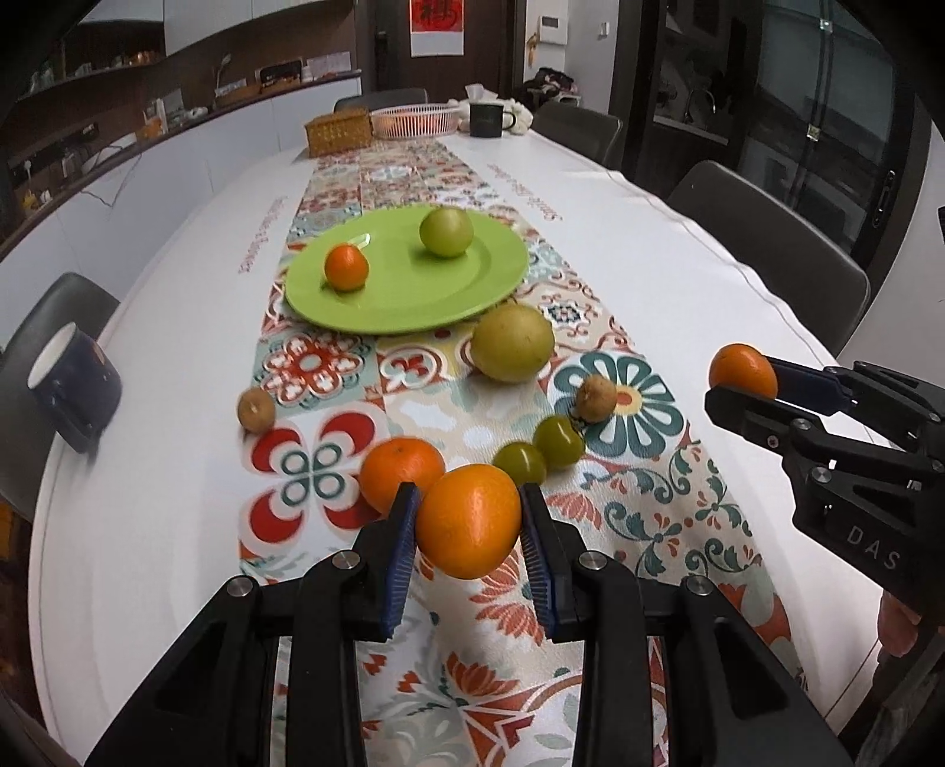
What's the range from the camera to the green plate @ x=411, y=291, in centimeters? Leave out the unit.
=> 29.1
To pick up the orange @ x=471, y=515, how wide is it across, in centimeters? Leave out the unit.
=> 3.0
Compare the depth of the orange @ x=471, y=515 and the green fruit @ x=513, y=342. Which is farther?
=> green fruit
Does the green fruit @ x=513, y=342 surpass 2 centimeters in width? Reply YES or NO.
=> YES.
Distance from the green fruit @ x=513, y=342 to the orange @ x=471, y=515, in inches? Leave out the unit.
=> 5.0
